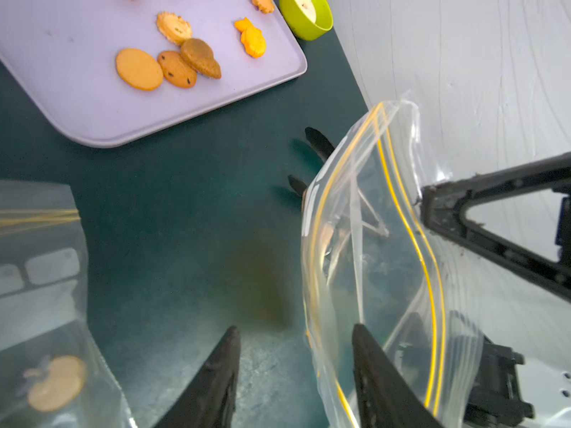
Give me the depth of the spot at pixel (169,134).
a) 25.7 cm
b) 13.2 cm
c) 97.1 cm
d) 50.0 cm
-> a
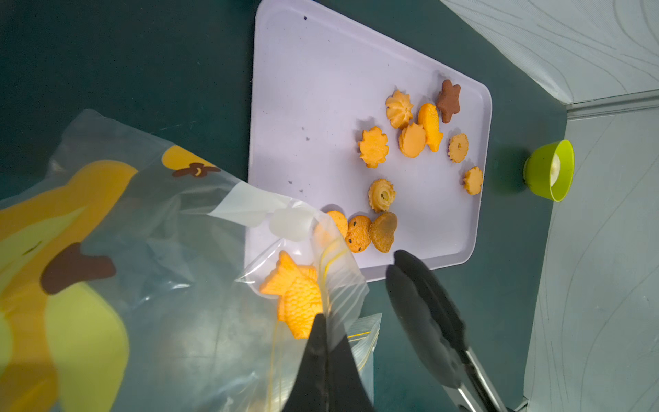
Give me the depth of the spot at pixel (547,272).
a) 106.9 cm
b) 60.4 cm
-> b
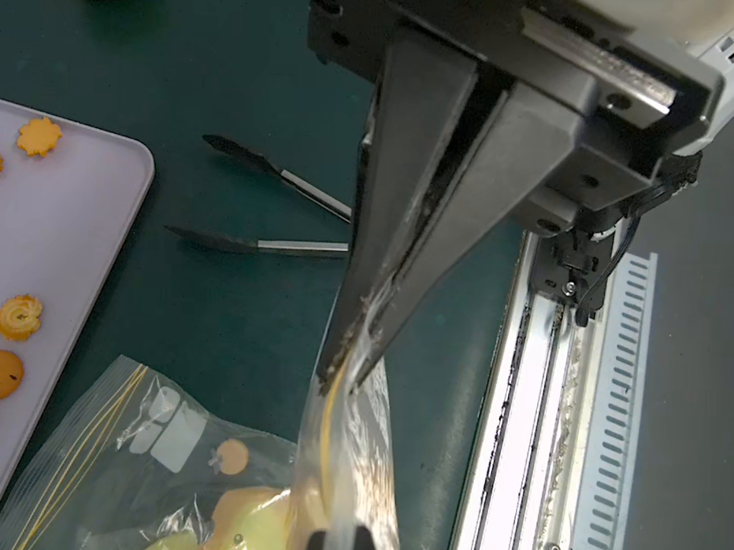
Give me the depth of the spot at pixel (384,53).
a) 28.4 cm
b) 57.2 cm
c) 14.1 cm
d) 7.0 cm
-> c
